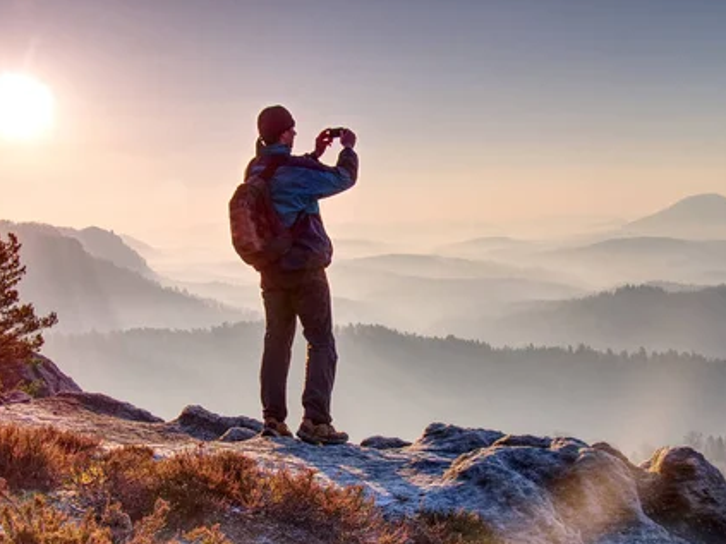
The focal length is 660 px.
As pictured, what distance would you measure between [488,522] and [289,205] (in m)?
5.17

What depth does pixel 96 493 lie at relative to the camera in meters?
5.58

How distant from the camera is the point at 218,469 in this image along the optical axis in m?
6.18

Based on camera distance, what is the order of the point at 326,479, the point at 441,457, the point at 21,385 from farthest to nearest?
the point at 21,385, the point at 441,457, the point at 326,479

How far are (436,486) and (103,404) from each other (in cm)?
1064

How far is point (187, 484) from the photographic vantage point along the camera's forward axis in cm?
585

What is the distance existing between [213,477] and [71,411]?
8717mm

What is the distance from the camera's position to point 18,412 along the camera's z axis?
11826mm

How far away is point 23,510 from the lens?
14.1 ft

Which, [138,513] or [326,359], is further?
[326,359]

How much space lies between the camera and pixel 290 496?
233 inches

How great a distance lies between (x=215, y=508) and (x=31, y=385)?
17.5 m

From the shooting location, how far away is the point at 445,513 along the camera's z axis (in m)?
6.29

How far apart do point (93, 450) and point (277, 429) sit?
3197 millimetres

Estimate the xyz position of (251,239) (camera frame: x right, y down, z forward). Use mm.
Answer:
(-1563, -453, 9272)

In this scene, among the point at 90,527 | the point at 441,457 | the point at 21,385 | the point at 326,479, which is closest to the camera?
the point at 90,527

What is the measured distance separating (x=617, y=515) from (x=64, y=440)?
6003mm

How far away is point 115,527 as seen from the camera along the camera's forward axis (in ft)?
16.1

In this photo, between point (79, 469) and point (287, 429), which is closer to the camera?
point (79, 469)

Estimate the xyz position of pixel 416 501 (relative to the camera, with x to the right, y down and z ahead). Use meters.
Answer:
(0.54, 2.36, 6.76)

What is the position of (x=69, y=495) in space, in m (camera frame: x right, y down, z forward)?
(-2.59, 1.97, 5.77)

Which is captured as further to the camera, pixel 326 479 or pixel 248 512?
pixel 326 479

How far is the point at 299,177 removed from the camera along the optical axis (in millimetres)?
9426
